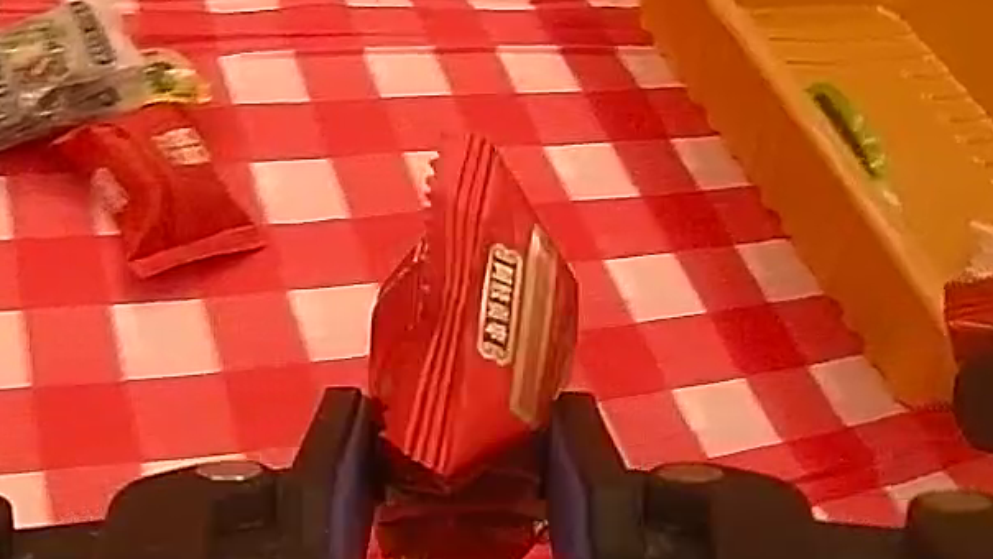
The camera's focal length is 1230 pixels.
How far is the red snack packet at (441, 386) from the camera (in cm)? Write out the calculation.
Real size ~ 2.1 cm
Opposite edges: (369, 374), (549, 405)
Size in the image = sqrt((549 - 369)**2 + (405 - 374)**2) = 183 px
Depth = focal length * real size / size in the image = 1230 * 2.1 / 183 = 14.1 cm
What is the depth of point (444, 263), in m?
0.150
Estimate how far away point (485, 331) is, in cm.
14.4
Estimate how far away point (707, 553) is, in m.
0.093
